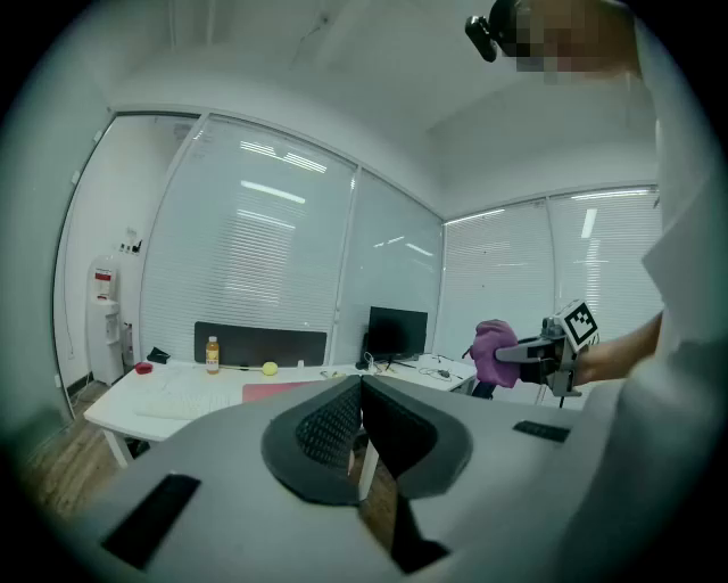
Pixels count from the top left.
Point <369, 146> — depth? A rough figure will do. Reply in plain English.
Roughly 1.4 m.
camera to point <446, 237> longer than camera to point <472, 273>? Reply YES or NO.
YES
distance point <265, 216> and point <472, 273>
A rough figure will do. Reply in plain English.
Roughly 1.9 m in a straight line.
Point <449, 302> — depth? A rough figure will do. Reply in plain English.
The depth is 1.8 m.
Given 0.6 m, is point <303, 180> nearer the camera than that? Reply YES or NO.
NO
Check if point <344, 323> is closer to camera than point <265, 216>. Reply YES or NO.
NO
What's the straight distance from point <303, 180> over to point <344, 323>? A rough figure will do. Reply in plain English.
I get 1.1 m.
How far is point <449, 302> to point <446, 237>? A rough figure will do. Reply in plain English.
Just about 0.8 m.
